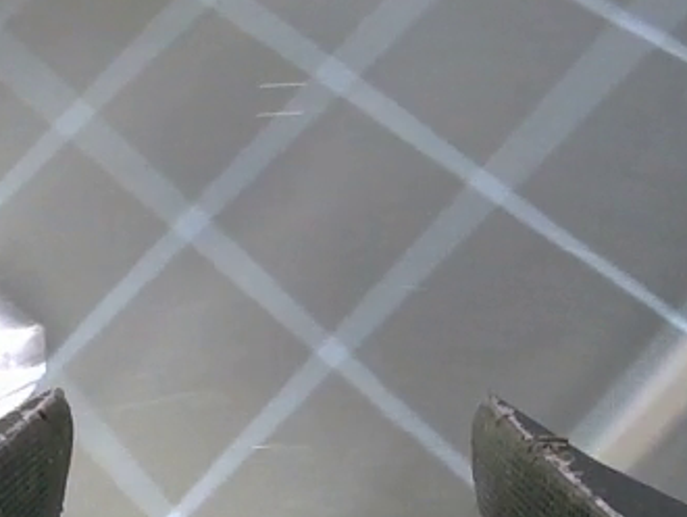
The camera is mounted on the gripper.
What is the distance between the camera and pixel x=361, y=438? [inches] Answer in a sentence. From where the picture was taken, pixel x=361, y=438 is about 14.1 inches away.
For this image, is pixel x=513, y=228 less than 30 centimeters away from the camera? no
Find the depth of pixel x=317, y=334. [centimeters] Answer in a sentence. From the viewpoint of this photo, pixel x=317, y=334 is 38.1 centimeters away.
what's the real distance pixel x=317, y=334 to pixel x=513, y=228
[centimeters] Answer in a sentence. Measured point to point, pixel x=317, y=334 and pixel x=513, y=228 are 10.2 centimeters apart.
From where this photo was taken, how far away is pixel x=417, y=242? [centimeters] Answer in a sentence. In this image, the depth of pixel x=417, y=242 is roughly 38.8 centimeters.
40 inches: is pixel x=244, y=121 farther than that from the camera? no
